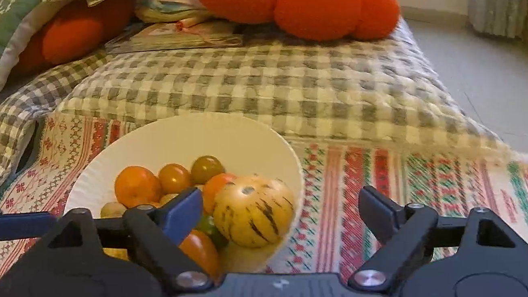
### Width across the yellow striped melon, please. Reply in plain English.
The yellow striped melon: about 5.0cm.

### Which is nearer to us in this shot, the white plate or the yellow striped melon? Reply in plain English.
The nearer one is the yellow striped melon.

